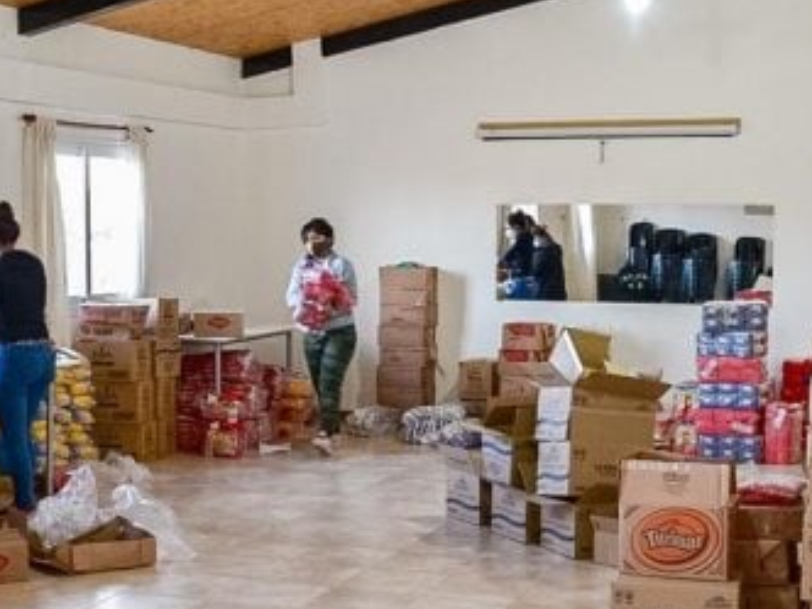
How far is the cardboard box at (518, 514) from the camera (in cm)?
677.0
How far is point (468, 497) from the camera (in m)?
7.10
